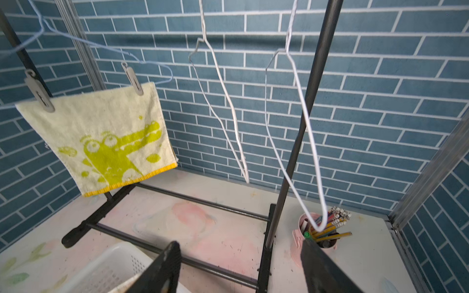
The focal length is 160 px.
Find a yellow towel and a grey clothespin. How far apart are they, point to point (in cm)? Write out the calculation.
Yellow towel: at (105, 132), depth ~ 40.7 cm
Grey clothespin: at (129, 71), depth ~ 39.7 cm
Difference across the image ~ 15.2 cm
Depth difference = 40.7 - 39.7 = 1.0 cm
Distance = sqrt(difference across the image**2 + depth difference**2) = sqrt(15.2**2 + 1.0**2) = 15.2 cm
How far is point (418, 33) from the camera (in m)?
0.36
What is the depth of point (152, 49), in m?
0.58
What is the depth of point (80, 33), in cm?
60.7
